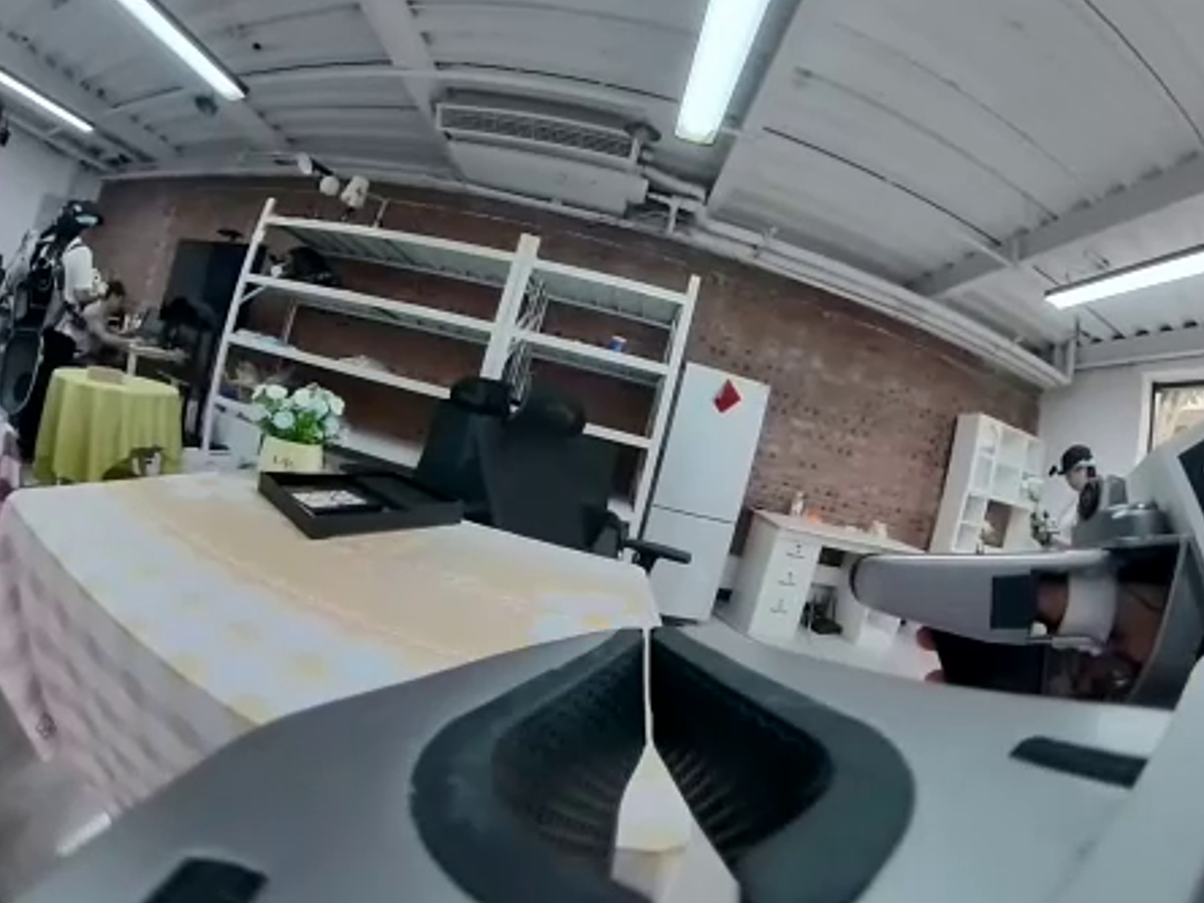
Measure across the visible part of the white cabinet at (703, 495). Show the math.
Actual size ~ 52.4 cm
Endpoints: (655, 482), (741, 506)
Apparent size = sqrt((741 - 655)**2 + (506 - 482)**2) = 89 px
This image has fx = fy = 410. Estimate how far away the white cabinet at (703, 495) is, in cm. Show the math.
Depth = focal length * actual size / apparent size = 410 * 52.4 / 89 = 241.4 cm
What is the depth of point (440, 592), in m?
0.46
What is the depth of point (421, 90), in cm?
182.5
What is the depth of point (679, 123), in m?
1.62
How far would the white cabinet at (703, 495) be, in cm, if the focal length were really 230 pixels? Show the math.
Depth = focal length * actual size / apparent size = 230 * 52.4 / 89 = 135.4 cm
